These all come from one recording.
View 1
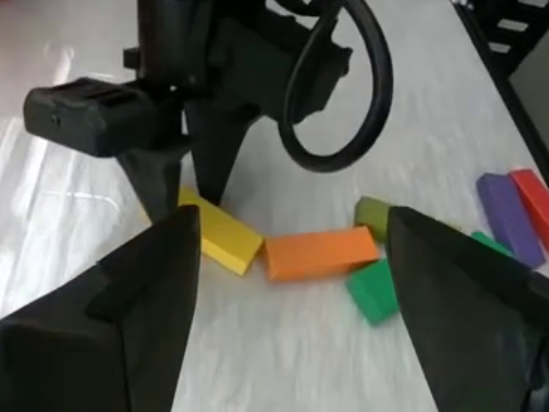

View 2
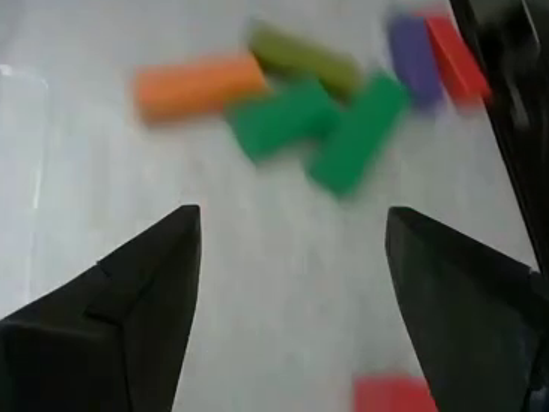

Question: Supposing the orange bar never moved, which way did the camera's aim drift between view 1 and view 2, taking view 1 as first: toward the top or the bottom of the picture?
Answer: the bottom

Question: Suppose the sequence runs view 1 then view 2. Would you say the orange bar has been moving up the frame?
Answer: yes

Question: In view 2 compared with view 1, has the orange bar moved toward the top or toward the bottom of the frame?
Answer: toward the top

